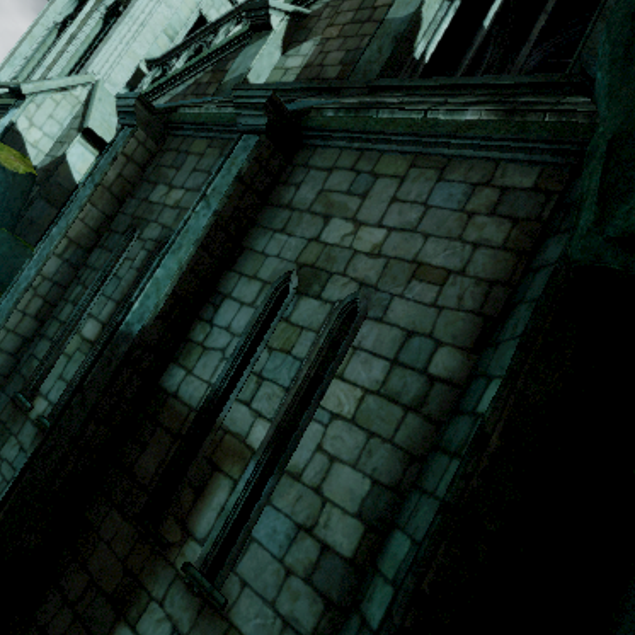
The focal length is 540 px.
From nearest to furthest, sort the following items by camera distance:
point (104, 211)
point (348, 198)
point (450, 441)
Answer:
point (450, 441)
point (348, 198)
point (104, 211)

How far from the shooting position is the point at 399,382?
4977 mm

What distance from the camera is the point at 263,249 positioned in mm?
6627

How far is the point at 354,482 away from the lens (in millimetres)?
4763

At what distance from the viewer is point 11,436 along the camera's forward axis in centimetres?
742

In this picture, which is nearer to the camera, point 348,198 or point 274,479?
point 274,479

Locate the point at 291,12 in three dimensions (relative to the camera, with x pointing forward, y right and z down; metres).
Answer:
(10.24, -0.51, -5.92)

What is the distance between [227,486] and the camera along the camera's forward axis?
5350 mm

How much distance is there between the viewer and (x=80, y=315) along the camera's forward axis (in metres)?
8.05

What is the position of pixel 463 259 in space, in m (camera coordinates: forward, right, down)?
(5.22, 1.35, -0.56)

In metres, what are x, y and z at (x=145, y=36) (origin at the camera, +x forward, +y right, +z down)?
(13.06, -4.35, -7.12)

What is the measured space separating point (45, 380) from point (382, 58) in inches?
271

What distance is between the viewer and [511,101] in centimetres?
597

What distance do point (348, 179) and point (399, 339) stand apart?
2.27 metres

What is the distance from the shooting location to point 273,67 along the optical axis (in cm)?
1033

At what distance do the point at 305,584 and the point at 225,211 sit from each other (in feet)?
13.5

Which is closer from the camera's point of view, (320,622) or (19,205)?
(320,622)

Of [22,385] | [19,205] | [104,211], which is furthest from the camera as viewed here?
[19,205]

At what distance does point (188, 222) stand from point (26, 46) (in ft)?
51.1

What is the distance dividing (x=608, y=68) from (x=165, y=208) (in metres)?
5.91

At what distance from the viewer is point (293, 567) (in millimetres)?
4680

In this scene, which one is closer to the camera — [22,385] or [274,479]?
[274,479]

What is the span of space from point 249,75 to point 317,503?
8.13 meters
